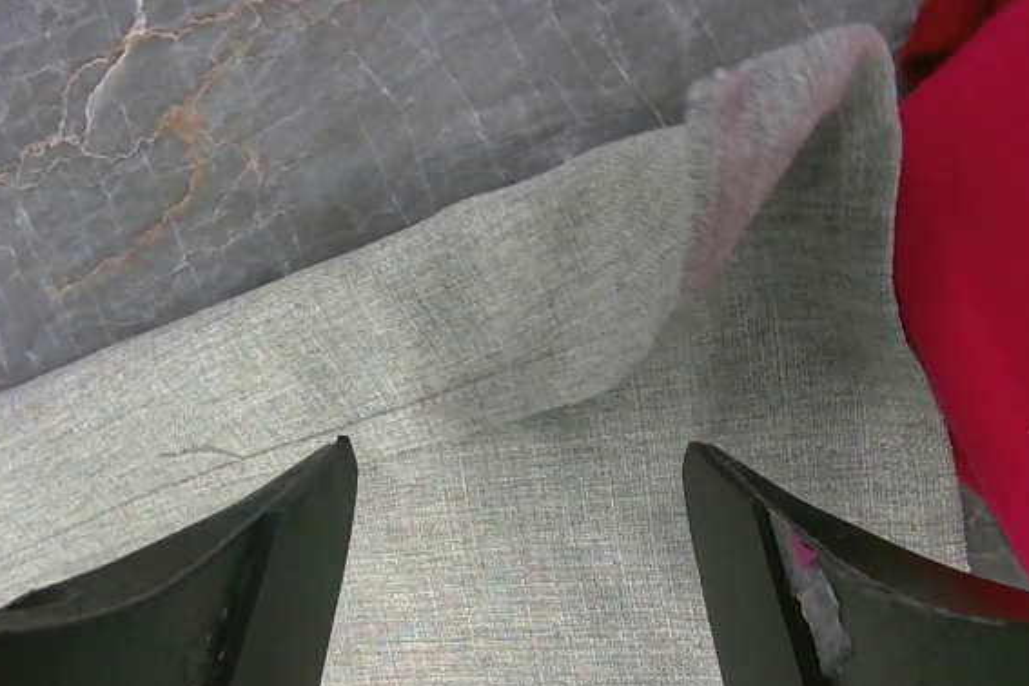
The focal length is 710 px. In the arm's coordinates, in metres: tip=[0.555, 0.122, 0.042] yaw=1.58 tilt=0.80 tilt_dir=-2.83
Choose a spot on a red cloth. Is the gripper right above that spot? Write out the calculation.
Red cloth: pixel (1006, 189)
Where the gripper would land: (547, 439)
Offset right in the image ≈ 0.084 m
Offset up in the image ≈ 0.052 m
Image right, in the arm's axes = (cos(yaw), sin(yaw)) = (cos(1.58), sin(1.58)) = (-0.009, 1.000)
Image up, in the arm's axes = (-sin(yaw), cos(yaw)) = (-1.000, -0.009)
Move = offset right × image right + offset up × image up = 0.084 × (-0.009, 1.000) + 0.052 × (-1.000, -0.009) = (-0.053, 0.084) m
Goal = tip + move = (0.555, 0.122) + (-0.053, 0.084) = (0.502, 0.206) m
Length of the move = √((-0.053)² + 0.084²) = 0.099 m
Lined up (within 0.02 m)? 0.099 ≥ 0.02, so no
